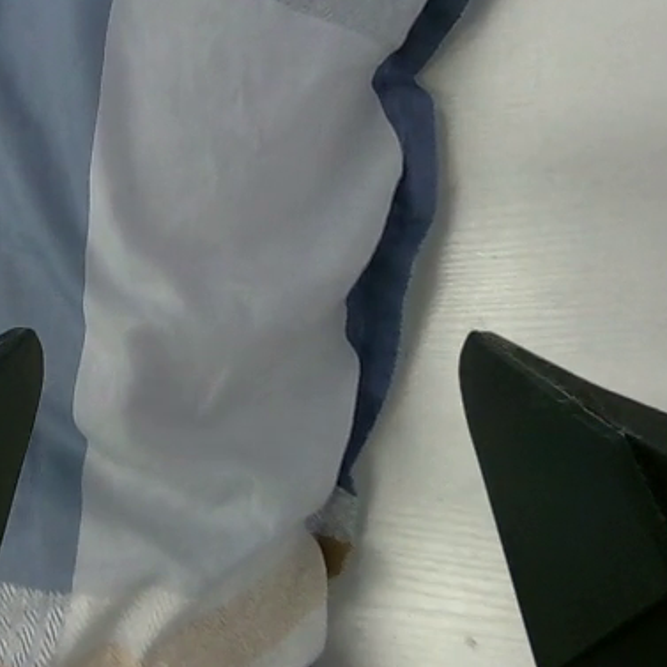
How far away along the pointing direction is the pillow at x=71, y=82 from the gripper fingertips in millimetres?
99 mm
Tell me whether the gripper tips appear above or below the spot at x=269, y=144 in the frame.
Below
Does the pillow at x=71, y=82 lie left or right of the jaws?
Left
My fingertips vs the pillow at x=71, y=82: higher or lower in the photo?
Lower
